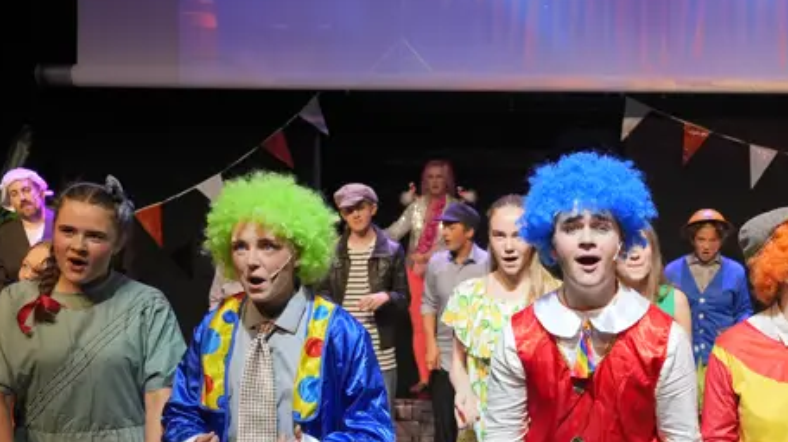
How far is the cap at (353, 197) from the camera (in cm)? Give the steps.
Edge pixels: (333, 201), (377, 195)
Physical span: about 21.8 cm
Span in the image = sqrt((377 - 333)^2 + (201 - 195)^2) = 44 px
Focal length: about 1040 px
Distance from the camera = focal length * physical span / span in the image = 1040 * 21.8 / 44 = 515.3 cm
